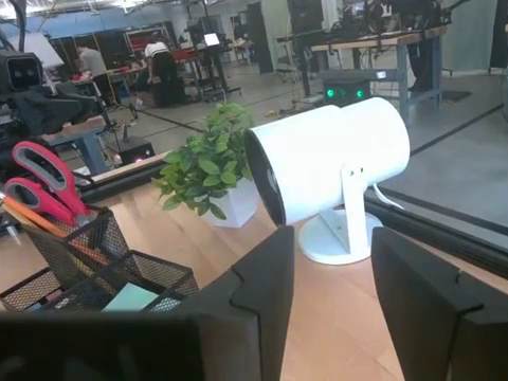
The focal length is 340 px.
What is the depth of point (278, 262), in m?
0.079
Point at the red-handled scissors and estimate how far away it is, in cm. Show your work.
Location: (69, 212)
Edges: (36, 210), (61, 161)
Apparent span = sqrt((61 - 36)^2 + (210 - 161)^2) = 55 px
Physical span: about 6.2 cm
Depth = focal length * physical span / apparent span = 340 * 6.2 / 55 = 38.3 cm
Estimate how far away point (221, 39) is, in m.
4.498
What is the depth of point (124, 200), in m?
0.658
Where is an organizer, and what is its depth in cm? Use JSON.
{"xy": [78, 253], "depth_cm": 34.9}
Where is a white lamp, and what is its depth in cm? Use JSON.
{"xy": [332, 149], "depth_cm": 32.8}
